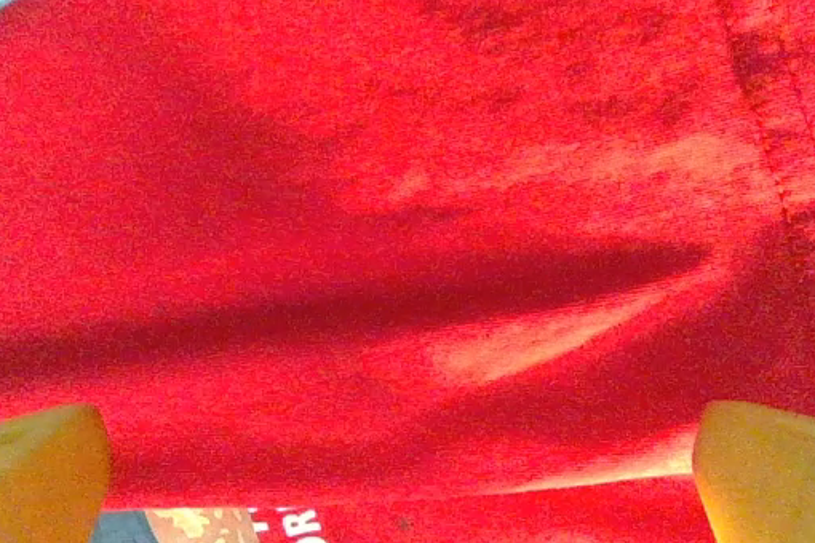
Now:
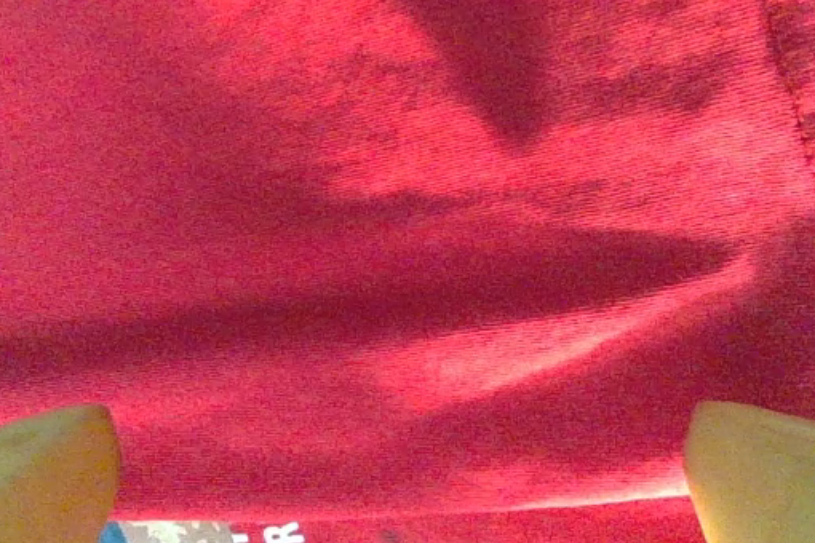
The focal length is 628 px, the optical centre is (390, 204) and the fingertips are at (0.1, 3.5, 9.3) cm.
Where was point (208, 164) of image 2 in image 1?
[231, 177]
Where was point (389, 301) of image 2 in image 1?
[396, 299]
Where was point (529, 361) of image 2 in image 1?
[528, 353]
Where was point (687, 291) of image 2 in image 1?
[669, 287]
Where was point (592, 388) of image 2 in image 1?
[585, 377]
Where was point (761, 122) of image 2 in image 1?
[729, 136]
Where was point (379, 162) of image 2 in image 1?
[391, 174]
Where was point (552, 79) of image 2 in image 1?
[545, 100]
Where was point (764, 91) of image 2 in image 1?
[731, 110]
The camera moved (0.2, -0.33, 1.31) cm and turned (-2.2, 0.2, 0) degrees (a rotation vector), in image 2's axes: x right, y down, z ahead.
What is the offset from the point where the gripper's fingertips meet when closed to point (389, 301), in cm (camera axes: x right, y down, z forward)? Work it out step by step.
Same point in image 1: (396, 299)
Lens distortion: small
Without the rotation = (396, 299) rotated by (2.2, -0.2, 0) degrees = (394, 274)
Disparity in y = 274 - 301 = -27 px
Pixels from centre = 274 - 204 = 70 px
Depth = (focal length * move down - pixels from centre * move ahead) / disparity = (628 * (-0.33) - 70 * 1.31) / (-27) = (-207.24 - 91.7) / (-27) = -298.94 / (-27) = 11.1 cm
Right of the camera = (x - centre x) * depth / focal length = (389 - 390) * 11.1 / 628 = 0.0 cm
Down from the camera = (y - centre y) * depth / focal length = (301 - 204) * 11.1 / 628 = 1.7 cm
Offset = (right, down, depth) - fingertips = (0.0, 1.7, 11.1) - (0.1, 3.5, 9.3) = (-0.1, -1.8, 1.8) cm
Between the fingers? no
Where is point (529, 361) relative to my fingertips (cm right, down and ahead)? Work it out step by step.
Same point in image 1: (528, 353)
Lens distortion: small
Without the rotation = (528, 353) rotated by (2.2, -0.2, 0) degrees = (525, 328)
Disparity in y = 328 - 361 = -33 px
Pixels from centre = 328 - 204 = 124 px
Depth = (focal length * move down - pixels from centre * move ahead) / disparity = (628 * (-0.33) - 124 * 1.31) / (-33) = (-207.24 - 162.44) / (-33) = -369.68 / (-33) = 11.2 cm
Right of the camera = (x - centre x) * depth / focal length = (529 - 390) * 11.2 / 628 = 2.5 cm
Down from the camera = (y - centre y) * depth / focal length = (361 - 204) * 11.2 / 628 = 2.8 cm
Offset = (right, down, depth) - fingertips = (2.5, 2.8, 11.2) - (0.1, 3.5, 9.3) = (2.4, -0.7, 1.9) cm
Between the fingers? no
